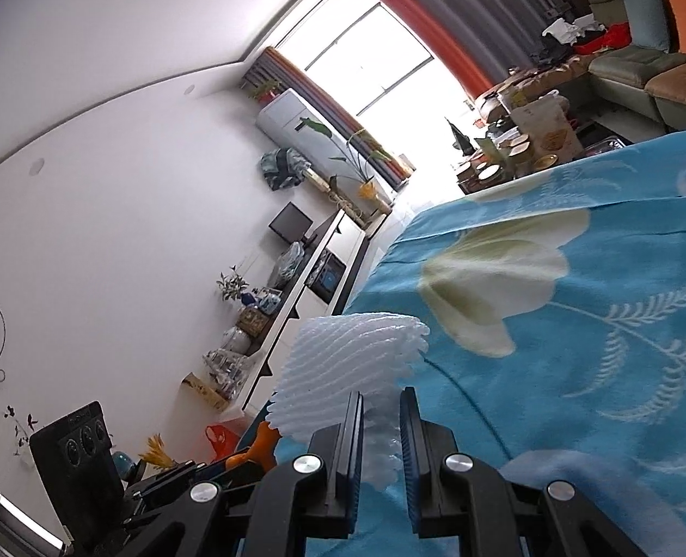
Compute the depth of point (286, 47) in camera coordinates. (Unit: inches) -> 116.6 in.
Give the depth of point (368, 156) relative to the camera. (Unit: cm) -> 323.3 cm.
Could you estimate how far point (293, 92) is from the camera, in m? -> 2.892 m.
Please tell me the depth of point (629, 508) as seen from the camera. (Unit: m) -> 0.063 m.
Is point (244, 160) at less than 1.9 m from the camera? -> No.
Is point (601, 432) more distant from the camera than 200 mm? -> No.
